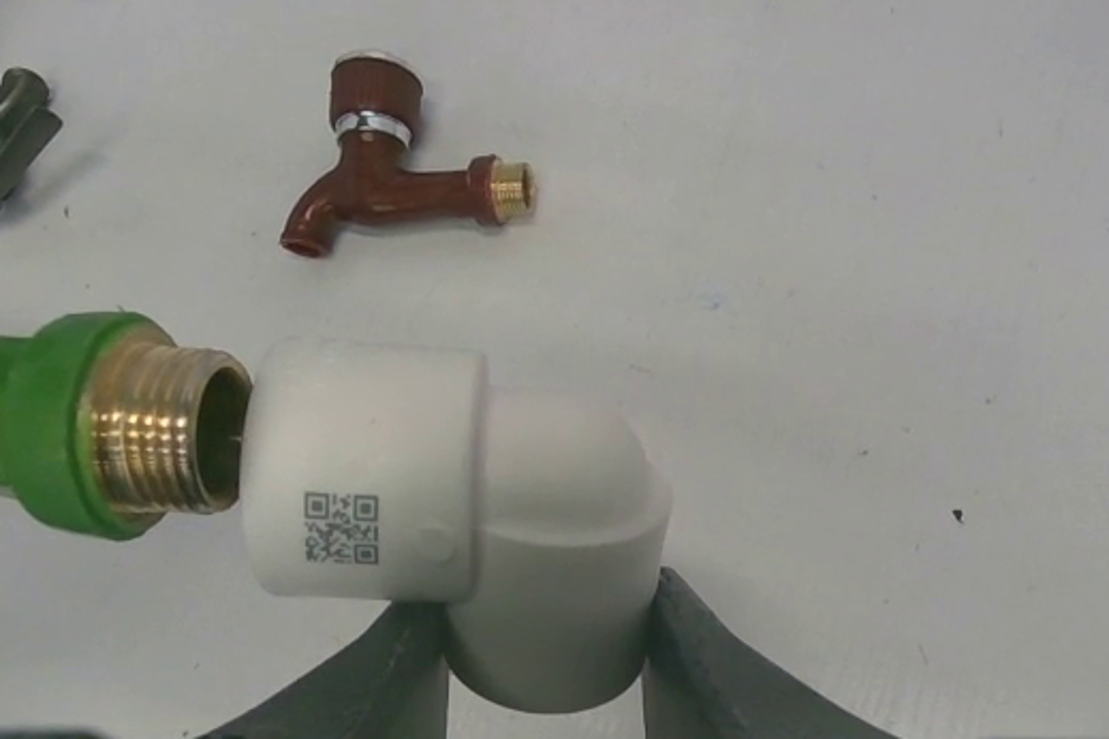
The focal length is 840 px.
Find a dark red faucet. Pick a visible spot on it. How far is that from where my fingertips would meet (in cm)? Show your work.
Where the fingertips would meet: pixel (550, 587), depth ≈ 14.9 cm
Dark red faucet: pixel (385, 171), depth ≈ 33.7 cm
Ahead = object depth − fingertip depth = 33.7 − 14.9 = 18.8 cm
Right of the fingertips ≈ -6.9 cm
Down from the fingertips ≈ -14.6 cm
Distance = √(ahead² + right² + down²) = √(18.8² + (-6.9)² + (-14.6)²) = 24.8 cm
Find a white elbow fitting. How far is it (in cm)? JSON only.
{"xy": [449, 532], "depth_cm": 10.8}
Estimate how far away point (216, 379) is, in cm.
10.8
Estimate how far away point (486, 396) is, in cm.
11.4
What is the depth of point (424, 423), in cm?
10.8
